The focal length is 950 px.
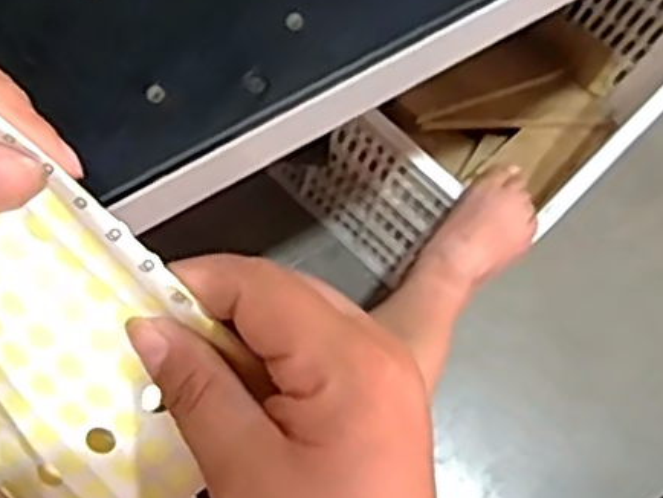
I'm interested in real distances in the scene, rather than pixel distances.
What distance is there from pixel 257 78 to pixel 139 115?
63 millimetres

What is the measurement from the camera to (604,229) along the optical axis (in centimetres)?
151.4

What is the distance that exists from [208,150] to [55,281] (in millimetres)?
210

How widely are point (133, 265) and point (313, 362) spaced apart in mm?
57

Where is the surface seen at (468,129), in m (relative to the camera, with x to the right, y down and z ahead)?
(0.171, -0.157, 1.286)

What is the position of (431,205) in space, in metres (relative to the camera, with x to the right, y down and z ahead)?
(0.112, -0.051, 1.152)

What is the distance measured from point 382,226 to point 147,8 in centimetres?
83.0

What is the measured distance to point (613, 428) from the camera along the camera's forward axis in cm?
139.8

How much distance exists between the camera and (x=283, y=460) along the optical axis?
25.2 cm

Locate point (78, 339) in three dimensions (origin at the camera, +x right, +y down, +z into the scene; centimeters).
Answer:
(-7.8, 2.8, 28.4)

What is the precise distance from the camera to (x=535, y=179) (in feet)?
4.367

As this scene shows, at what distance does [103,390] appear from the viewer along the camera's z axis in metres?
0.291

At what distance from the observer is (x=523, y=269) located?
150.9 cm

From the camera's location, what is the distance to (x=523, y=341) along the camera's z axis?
4.785 ft

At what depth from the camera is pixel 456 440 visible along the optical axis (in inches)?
54.38

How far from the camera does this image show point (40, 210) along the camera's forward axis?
0.267 m
